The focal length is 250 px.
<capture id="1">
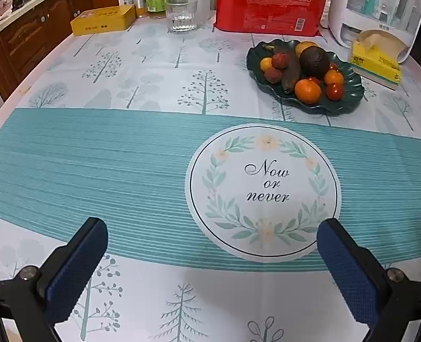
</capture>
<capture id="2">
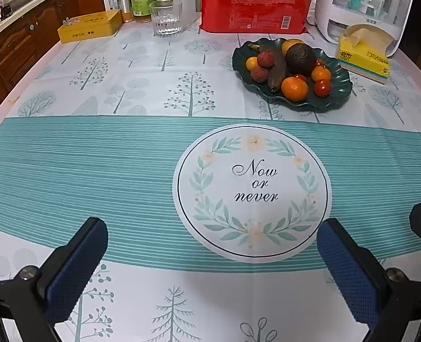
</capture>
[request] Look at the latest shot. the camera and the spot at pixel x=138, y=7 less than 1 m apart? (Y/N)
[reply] Y.
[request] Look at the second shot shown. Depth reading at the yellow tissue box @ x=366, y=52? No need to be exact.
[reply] 0.44 m.
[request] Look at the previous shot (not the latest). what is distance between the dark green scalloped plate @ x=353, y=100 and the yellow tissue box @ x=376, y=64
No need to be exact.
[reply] 0.17 m.
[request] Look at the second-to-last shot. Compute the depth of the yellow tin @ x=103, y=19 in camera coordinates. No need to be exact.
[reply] 0.55 m.
